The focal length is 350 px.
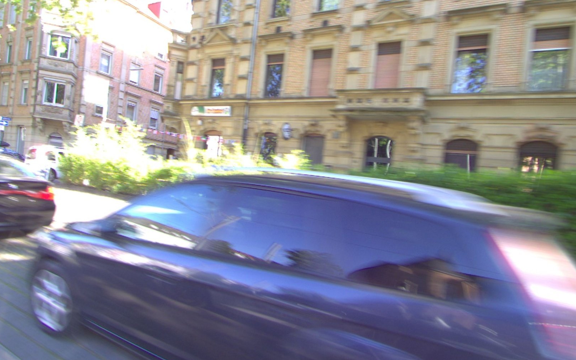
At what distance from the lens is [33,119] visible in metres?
27.2

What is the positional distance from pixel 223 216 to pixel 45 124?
32.3 meters

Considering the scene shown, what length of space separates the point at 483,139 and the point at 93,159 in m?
15.1

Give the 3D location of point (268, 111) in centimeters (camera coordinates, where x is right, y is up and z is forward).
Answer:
(-101, 325, 1754)

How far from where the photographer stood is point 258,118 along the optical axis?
17716 millimetres

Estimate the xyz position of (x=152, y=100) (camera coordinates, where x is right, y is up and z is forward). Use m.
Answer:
(-13.73, 7.77, 35.16)

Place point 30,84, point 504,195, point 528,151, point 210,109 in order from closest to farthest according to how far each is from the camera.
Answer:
1. point 504,195
2. point 528,151
3. point 210,109
4. point 30,84

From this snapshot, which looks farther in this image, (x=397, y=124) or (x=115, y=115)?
(x=115, y=115)

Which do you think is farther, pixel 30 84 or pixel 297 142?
pixel 30 84

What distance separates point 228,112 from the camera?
18.2 meters

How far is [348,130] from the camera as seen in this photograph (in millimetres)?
15312

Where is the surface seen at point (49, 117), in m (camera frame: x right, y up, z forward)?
(-18.70, 4.74, 26.73)

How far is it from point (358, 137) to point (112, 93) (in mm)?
25040

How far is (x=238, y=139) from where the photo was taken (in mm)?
18020

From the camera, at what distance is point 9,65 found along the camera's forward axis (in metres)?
29.7

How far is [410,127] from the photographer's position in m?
13.5

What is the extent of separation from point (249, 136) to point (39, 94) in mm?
19761

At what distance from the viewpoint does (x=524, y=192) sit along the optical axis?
736cm

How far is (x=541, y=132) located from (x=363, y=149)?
6.07m

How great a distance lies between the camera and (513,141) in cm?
1292

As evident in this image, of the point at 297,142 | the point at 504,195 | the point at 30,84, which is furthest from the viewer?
the point at 30,84

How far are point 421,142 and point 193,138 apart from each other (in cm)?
1033

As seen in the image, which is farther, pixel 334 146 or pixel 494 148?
pixel 334 146
